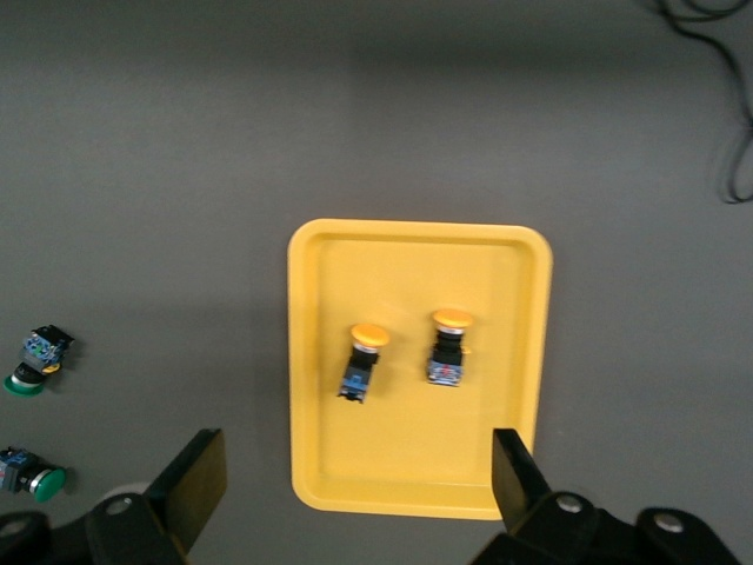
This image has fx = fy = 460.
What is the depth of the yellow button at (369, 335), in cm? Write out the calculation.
Actual span ≈ 4.0 cm
Edge pixels: (352, 335), (388, 335)
Apparent span = 388 - 352 = 36 px
Distance = focal length × actual span / apparent span = 460 × 4.0 / 36 = 51.1 cm
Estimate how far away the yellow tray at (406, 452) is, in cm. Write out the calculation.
Actual span ≈ 26.5 cm
Edge pixels: (291, 364), (539, 374)
Apparent span = √((539 - 291)² + (374 - 364)²) = 248 px
Distance = focal length × actual span / apparent span = 460 × 26.5 / 248 = 49.2 cm
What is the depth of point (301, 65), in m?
0.461
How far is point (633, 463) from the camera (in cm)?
52.5
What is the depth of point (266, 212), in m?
0.492
